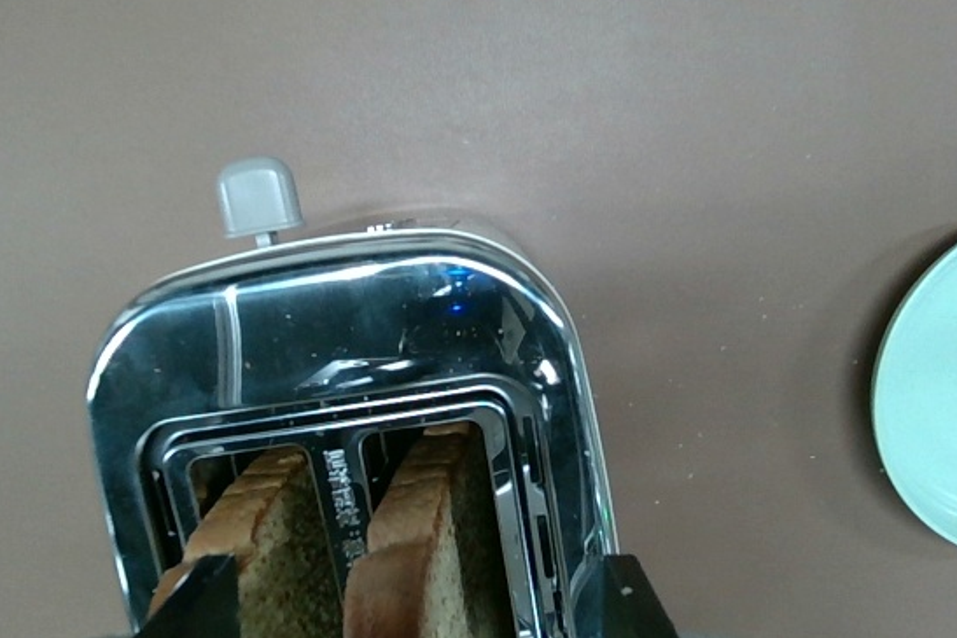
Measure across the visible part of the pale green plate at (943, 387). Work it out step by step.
Physical size ≈ 15.6 cm
Edges: (943, 256), (943, 537)
Size in pixels = 537 − 256 = 281 px
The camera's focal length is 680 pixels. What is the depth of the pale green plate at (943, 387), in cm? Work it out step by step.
Distance from the camera = focal length × physical size / size in pixels = 680 × 15.6 / 281 = 37.8 cm
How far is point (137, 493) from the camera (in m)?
0.199
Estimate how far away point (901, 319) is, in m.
0.355
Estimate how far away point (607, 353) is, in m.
0.376
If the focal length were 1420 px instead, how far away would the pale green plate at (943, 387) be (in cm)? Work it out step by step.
Distance from the camera = focal length × physical size / size in pixels = 1420 × 15.6 / 281 = 78.8 cm
